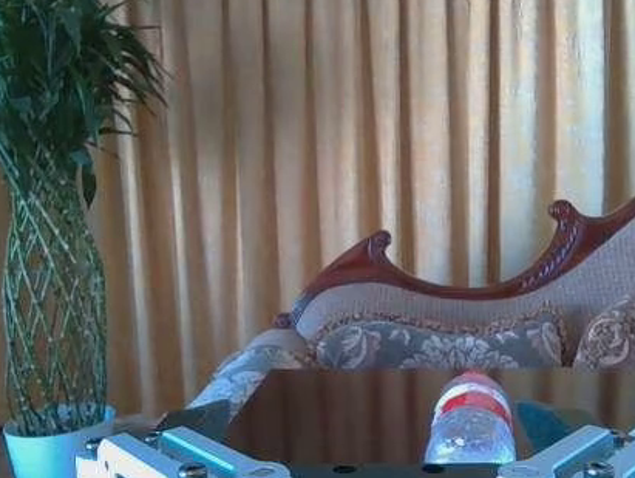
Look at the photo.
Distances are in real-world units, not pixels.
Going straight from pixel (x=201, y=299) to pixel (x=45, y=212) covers 0.84 m.
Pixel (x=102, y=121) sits 1.92 m from the camera.
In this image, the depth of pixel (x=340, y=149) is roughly 2.44 m.
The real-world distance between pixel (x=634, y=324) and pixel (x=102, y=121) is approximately 1.64 m.
